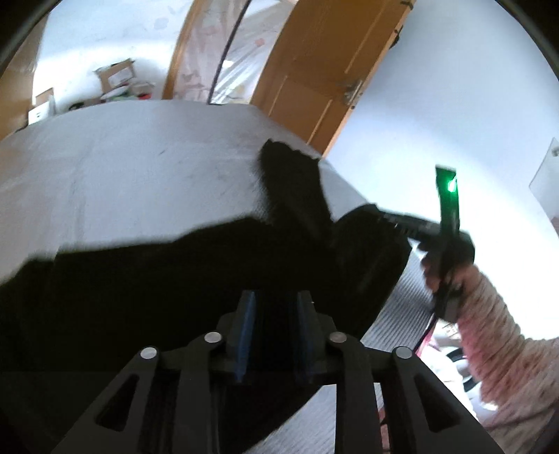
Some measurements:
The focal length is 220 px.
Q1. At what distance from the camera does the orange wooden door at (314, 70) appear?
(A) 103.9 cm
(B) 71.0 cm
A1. A

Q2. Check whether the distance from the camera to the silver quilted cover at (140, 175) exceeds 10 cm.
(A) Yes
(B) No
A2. A

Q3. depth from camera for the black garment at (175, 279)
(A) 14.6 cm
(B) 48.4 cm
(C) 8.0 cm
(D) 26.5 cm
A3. A

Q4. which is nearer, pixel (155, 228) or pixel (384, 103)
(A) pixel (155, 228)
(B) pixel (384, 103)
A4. A

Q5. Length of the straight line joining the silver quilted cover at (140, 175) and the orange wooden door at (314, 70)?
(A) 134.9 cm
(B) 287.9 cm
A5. A

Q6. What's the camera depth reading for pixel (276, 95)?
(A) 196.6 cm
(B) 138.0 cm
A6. B

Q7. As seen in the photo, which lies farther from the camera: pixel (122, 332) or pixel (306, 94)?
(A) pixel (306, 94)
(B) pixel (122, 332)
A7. A

